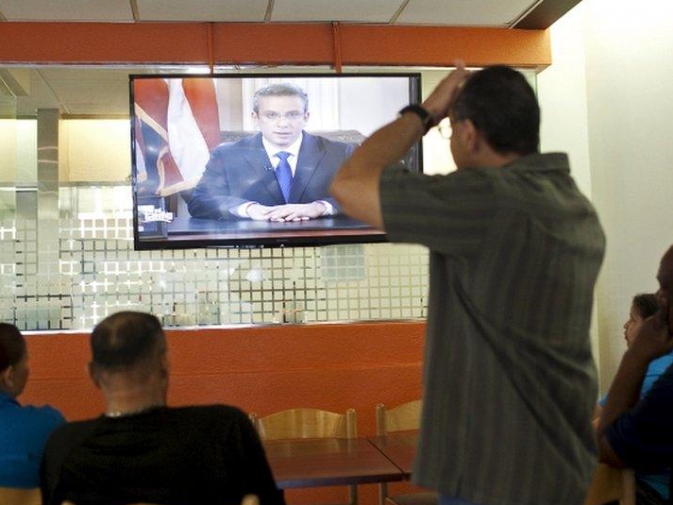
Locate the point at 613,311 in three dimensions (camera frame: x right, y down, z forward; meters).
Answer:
(1.53, 0.33, 4.80)

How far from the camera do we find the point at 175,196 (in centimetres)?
464

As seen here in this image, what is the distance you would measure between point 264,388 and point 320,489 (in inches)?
23.7

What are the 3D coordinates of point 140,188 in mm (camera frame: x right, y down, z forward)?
(-1039, -340, 4622)

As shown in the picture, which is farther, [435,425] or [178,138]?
[178,138]

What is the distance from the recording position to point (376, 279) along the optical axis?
486 cm

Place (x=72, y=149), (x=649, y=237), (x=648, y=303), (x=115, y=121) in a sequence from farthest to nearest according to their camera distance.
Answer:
(x=115, y=121) > (x=72, y=149) > (x=649, y=237) > (x=648, y=303)

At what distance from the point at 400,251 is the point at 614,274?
117 centimetres

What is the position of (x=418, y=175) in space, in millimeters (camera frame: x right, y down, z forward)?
(136, -128, 1443)

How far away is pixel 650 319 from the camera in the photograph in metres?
2.24

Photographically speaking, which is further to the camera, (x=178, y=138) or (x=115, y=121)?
(x=115, y=121)

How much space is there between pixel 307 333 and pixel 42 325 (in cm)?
140

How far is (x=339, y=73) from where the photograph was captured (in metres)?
4.75

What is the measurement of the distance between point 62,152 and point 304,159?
1.58 m

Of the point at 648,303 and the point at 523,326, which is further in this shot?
the point at 648,303

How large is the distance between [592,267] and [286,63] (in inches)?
142

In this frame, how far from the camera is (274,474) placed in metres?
2.53

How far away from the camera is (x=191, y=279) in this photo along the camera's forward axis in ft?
15.6

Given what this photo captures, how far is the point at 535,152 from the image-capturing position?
154 centimetres

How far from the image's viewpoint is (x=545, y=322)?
4.70ft

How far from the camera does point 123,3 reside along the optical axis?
174 inches

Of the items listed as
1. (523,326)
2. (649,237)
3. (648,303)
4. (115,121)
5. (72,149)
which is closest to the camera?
(523,326)

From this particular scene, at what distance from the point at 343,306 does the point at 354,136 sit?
3.08ft
